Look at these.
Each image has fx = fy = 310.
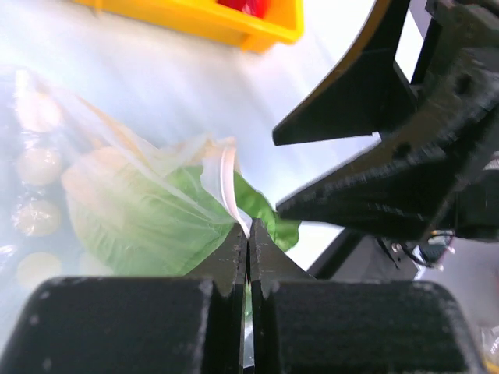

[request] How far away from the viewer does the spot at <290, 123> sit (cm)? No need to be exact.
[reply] About 22 cm.
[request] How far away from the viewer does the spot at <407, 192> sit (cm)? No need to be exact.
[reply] About 15 cm from the camera.
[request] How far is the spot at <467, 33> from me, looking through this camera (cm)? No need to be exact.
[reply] Roughly 13 cm.
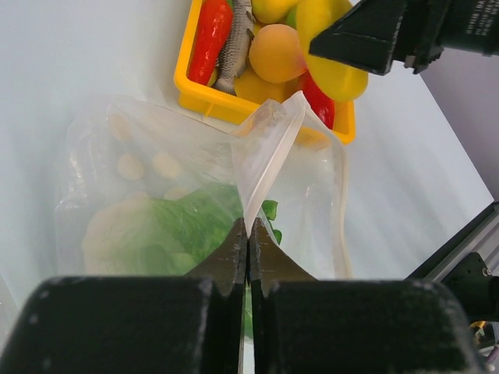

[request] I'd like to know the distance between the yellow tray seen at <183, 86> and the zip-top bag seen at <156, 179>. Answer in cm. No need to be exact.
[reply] They're about 11 cm apart.
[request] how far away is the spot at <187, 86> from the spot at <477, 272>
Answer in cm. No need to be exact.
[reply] ~55 cm
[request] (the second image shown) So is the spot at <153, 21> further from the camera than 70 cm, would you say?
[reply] No
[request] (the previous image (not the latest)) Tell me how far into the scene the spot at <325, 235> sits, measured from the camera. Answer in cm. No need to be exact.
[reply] Approximately 39 cm.
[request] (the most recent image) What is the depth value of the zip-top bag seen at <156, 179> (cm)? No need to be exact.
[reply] I'd estimate 35 cm.
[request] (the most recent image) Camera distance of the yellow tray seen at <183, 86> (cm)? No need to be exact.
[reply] Looks like 35 cm.
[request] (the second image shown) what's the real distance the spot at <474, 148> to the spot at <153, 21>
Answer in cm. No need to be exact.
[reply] It comes to 68 cm.
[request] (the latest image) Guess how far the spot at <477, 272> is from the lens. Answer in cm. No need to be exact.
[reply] I'd estimate 51 cm.
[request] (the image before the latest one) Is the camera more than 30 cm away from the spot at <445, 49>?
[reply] No
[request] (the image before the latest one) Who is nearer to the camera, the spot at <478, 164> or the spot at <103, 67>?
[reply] The spot at <478, 164>, by the look of it.
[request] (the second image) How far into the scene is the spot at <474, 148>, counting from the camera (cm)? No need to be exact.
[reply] Approximately 65 cm.
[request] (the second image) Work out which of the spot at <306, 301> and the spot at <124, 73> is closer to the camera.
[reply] The spot at <306, 301>.
